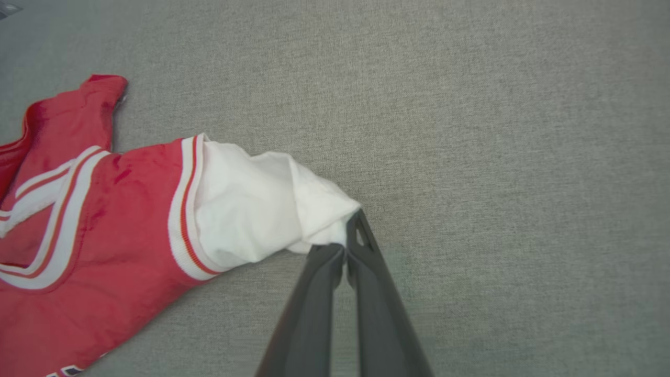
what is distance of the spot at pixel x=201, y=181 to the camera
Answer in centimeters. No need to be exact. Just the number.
14
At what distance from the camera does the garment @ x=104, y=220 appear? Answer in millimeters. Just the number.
155
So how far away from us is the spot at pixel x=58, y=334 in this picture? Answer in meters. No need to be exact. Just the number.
0.16
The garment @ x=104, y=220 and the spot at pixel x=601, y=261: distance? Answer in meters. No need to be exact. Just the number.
0.29
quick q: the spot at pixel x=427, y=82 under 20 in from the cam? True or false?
True
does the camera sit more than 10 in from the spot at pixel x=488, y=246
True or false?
False
